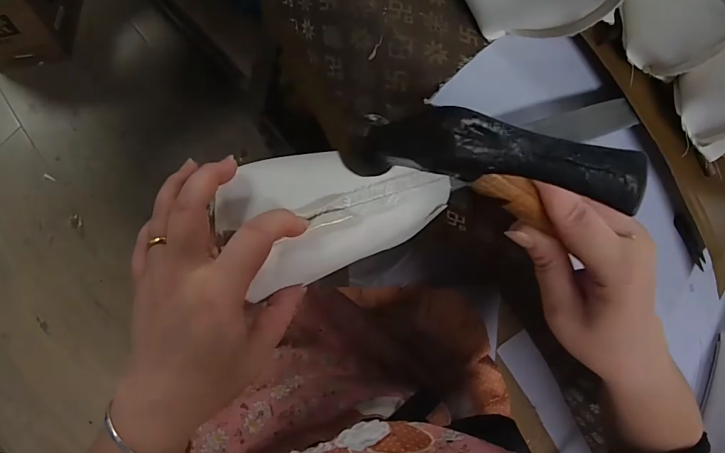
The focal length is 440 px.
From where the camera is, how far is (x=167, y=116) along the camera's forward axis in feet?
3.174

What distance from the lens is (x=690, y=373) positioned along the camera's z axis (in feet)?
1.474

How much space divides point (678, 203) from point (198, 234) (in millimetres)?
534

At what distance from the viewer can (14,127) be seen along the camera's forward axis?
0.838m

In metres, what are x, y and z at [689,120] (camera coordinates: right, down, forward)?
(0.355, -0.120, 0.363)

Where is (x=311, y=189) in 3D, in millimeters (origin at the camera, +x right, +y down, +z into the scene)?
(-31, -23, 267)

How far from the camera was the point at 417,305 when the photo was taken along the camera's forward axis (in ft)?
1.974

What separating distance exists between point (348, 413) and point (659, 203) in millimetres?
422

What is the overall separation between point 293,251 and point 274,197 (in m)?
0.035

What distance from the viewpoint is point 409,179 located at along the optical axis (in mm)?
287

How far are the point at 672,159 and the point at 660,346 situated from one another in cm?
27.9

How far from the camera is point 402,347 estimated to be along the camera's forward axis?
0.542 metres

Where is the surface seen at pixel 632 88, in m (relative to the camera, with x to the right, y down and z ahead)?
(0.289, -0.150, 0.382)

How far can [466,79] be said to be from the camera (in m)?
0.345

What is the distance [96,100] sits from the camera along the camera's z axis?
91.4 centimetres

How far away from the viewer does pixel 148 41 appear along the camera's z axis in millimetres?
957
